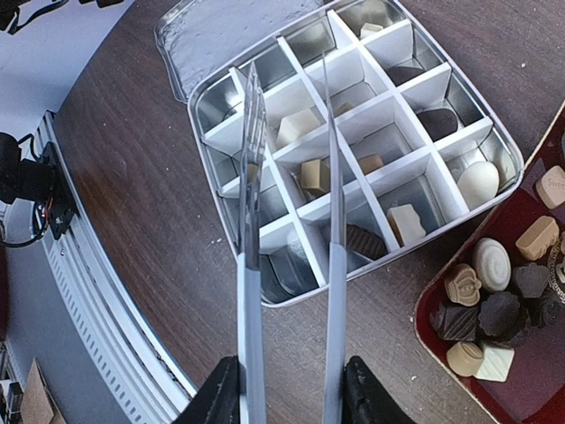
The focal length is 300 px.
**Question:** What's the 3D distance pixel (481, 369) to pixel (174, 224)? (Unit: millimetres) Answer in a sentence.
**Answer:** The Euclidean distance from pixel (481, 369) to pixel (174, 224) measures 284 millimetres.

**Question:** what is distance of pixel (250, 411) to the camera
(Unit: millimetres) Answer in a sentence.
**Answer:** In camera coordinates, pixel (250, 411) has a depth of 71 millimetres.

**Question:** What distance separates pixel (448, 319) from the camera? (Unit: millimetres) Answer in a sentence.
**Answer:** The camera depth at pixel (448, 319) is 164 millimetres.

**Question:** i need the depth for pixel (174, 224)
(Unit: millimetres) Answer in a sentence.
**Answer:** From the lens, pixel (174, 224) is about 278 millimetres away.

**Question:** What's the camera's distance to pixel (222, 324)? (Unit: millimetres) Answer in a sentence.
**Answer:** Pixel (222, 324) sits 242 millimetres from the camera.

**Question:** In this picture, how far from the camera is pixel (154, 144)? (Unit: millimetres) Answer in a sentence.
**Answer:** Pixel (154, 144) is at a depth of 307 millimetres.

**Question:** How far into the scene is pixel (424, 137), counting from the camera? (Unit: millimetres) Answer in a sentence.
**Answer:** Looking through the camera, pixel (424, 137) is about 158 millimetres away.

